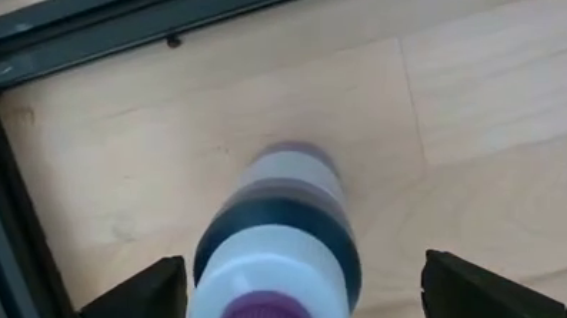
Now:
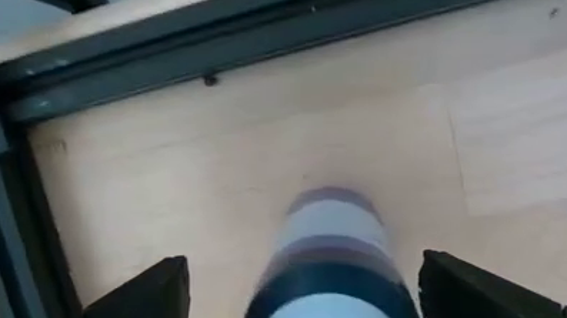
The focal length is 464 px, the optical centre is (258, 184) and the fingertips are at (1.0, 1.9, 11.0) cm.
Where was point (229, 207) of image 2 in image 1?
[197, 168]
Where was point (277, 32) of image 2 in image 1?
out of view
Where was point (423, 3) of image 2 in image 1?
out of view
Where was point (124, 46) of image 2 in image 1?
[84, 10]
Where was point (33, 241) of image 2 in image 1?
[6, 209]
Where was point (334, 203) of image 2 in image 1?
[290, 154]
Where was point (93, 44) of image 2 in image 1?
[52, 9]
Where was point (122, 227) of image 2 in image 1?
[94, 192]
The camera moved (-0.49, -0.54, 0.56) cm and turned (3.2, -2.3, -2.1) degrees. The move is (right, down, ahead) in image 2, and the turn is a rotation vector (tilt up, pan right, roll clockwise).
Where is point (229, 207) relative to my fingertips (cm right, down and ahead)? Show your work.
In image 1: (197, 168)
Lens distortion: small
Corrected for the turn = (197, 168) rotated by (-3.2, 2.3, 2.1) degrees = (216, 192)
Parallax in y = 192 - 207 = -15 px
Pixels from centre = 192 - 184 = 8 px
Depth = (focal length × move down - pixels from centre × move ahead) / parallax = (464 × (-0.54) - 8 × 0.56) / (-15) = (-250.56 - 4.48) / (-15) = -255.04 / (-15) = 17.0 cm
Right of the camera = (x - centre x) × depth / focal length = (229 - 258) × 17.0 / 464 = -1.1 cm
Down from the camera = (y - centre y) × depth / focal length = (207 - 184) × 17.0 / 464 = 0.8 cm
From the fingertips = (right, down, depth) - fingertips = (-1.1, 0.8, 17.0) - (1.0, 1.9, 11.0) = (-2.1, -1.1, 6.0) cm
Between the fingers? no
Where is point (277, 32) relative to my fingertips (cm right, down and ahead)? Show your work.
In image 1: out of view, so can't triangulate
Estimated depth ≈ 13.6 cm
Right of the camera = (x - centre x) × depth / focal length = (277 - 258) × 13.6 / 464 = 0.6 cm
Down from the camera = (y - centre y) × depth / focal length = (32 - 184) × 13.6 / 464 = -4.5 cm
From the fingertips = (right, down, depth) - fingertips = (0.6, -4.5, 13.6) - (1.0, 1.9, 11.0) = (-0.4, -6.4, 2.6) cm
Between the fingers? no
